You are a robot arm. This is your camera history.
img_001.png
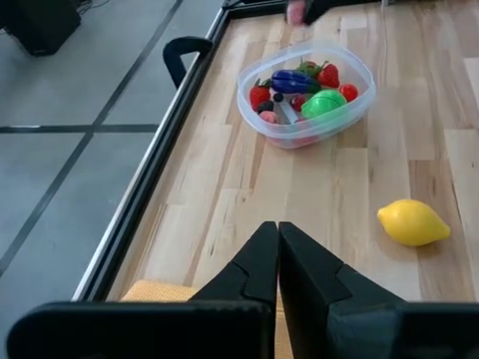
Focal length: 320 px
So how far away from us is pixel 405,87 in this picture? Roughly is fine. About 45cm
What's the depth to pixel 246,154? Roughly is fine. About 45cm
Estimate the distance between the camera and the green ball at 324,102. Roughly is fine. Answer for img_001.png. About 40cm
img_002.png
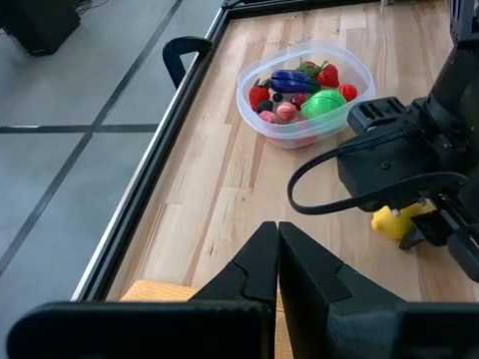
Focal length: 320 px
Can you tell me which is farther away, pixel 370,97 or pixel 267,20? Pixel 267,20
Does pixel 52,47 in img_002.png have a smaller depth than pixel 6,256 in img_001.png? Nope
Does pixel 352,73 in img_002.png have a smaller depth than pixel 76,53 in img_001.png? Yep
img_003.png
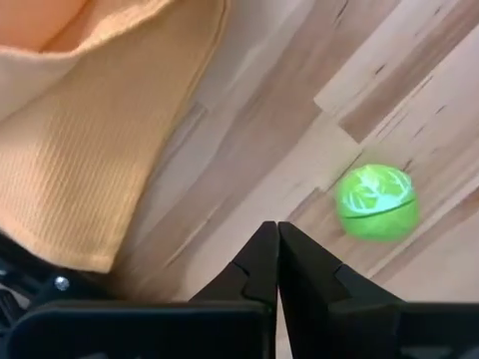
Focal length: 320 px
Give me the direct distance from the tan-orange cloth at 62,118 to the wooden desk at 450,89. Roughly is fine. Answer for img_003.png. About 24cm
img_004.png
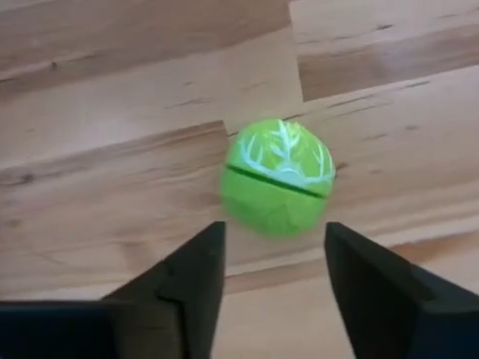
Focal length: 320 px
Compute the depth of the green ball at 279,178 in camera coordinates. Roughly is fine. About 13cm
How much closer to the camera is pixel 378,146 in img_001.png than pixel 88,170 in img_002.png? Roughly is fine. 148cm
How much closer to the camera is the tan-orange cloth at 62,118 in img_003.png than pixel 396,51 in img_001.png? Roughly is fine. 31cm
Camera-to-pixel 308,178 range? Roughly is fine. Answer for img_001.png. About 39cm
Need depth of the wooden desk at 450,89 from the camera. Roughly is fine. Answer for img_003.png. About 20cm
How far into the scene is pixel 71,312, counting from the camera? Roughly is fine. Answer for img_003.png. About 3cm
